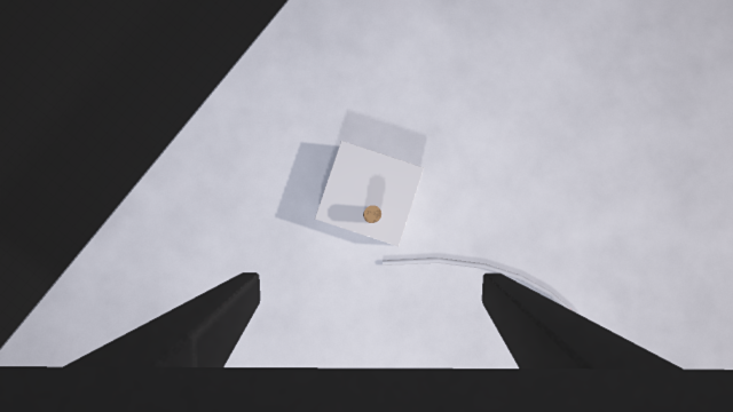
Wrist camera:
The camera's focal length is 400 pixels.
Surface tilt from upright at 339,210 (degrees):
90 deg
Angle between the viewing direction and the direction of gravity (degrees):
4 deg
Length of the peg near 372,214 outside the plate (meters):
0.02m
